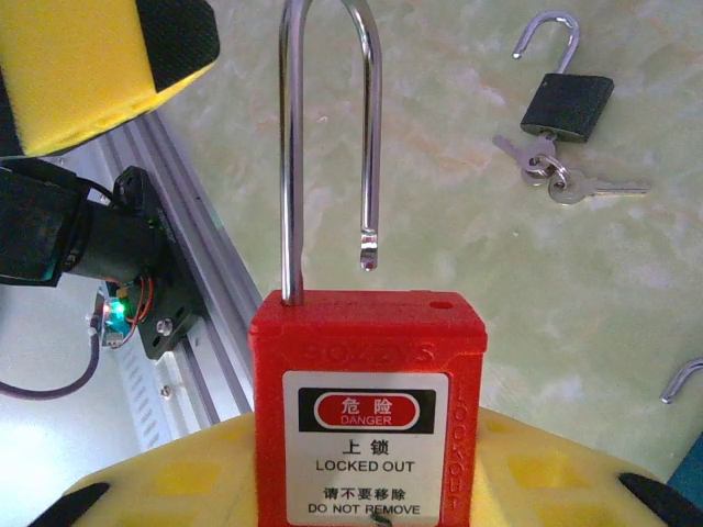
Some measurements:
depth check: the surface at <328, 348> beyond the surface at <311, 33>?
=> no
When you look at this photo, can you tell me which of the two, the shackle @ <291, 142> or the surface at <542, 301>, is positioned farther away from the camera that took it?
=> the surface at <542, 301>
Estimate how far the red padlock @ <367, 405> lies from the shackle @ <291, 142> in the physical scene. Answer in millimeters.
=> 46mm
Which is nearer in depth, the surface at <327, 198> or the surface at <282, 433>?
=> the surface at <282, 433>
What's the z-distance of the red padlock @ <367, 405> from the camera (millimeters)?
=> 70mm
Can you tell how far the surface at <539, 262> is from the camera (millimeters)?
=> 199mm
